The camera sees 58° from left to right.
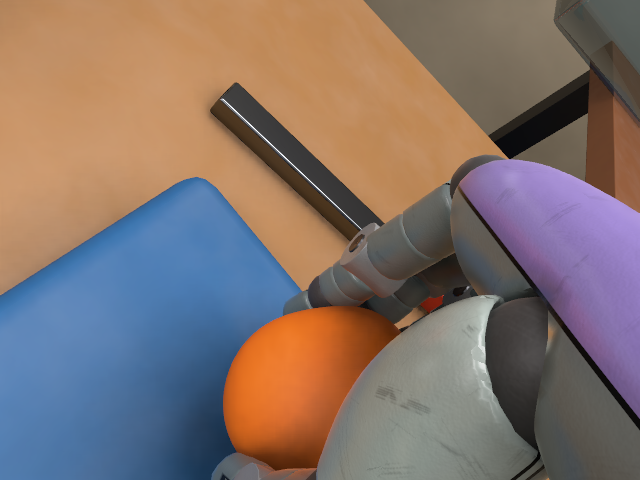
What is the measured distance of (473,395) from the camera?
7.8cm

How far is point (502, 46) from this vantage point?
186.1 cm

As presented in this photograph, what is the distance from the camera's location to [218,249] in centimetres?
23.0

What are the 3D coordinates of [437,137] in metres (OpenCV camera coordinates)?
(0.099, -0.086, 0.482)

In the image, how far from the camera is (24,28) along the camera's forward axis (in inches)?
10.83

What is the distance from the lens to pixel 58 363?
17.5 cm

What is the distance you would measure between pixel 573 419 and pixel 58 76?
0.279 meters

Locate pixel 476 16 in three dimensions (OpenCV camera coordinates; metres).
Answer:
(0.499, -0.713, 1.828)

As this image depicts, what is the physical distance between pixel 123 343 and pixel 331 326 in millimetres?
77

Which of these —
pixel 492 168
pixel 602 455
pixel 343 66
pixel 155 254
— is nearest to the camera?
pixel 602 455

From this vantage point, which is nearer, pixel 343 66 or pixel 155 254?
pixel 155 254

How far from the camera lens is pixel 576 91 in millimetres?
1206

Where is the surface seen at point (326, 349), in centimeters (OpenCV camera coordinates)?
(0.2, 2.9, 15.1)

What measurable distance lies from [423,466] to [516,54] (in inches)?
78.38

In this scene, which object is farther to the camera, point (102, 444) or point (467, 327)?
point (102, 444)

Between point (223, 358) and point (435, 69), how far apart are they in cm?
193.9

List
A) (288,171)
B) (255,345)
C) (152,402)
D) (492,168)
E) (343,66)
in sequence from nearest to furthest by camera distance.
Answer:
(492,168) < (255,345) < (152,402) < (288,171) < (343,66)

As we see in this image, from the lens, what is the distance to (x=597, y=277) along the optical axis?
7.5 centimetres

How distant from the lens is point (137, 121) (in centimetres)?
29.4

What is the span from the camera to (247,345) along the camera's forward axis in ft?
0.530

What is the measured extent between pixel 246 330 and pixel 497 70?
1904 mm

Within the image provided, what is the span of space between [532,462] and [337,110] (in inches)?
13.86

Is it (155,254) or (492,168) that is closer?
(492,168)
